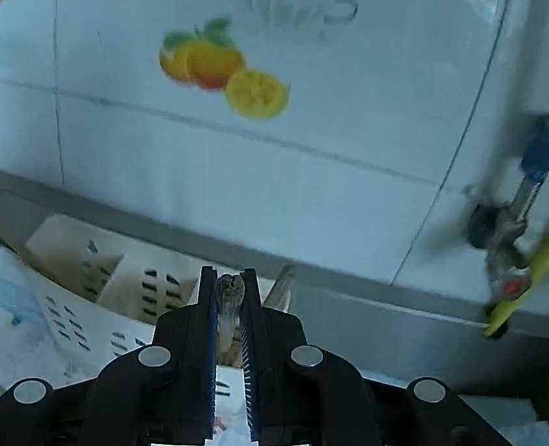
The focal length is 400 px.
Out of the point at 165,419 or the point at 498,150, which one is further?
the point at 498,150

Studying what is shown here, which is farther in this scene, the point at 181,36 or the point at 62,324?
the point at 62,324

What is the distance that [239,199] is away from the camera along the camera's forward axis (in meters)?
0.33

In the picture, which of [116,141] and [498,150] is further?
[116,141]

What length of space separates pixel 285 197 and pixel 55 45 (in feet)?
0.76

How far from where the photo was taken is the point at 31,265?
0.25 m

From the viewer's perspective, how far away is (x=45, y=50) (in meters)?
0.27

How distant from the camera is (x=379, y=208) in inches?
12.41

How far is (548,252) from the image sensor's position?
29.4cm

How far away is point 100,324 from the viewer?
0.26m

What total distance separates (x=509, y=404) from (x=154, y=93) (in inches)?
18.95

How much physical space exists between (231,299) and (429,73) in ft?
0.70

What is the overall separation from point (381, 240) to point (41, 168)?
1.092 feet

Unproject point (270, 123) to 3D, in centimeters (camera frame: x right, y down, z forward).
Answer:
(-0.2, -7.2, 28.7)

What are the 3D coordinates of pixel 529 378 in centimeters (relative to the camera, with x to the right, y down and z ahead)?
(30.9, 19.2, 38.3)

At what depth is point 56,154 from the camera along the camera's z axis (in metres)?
0.34

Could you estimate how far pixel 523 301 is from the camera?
1.119 feet

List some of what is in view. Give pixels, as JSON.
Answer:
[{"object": "cream slotted utensil caddy", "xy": [95, 277]}]
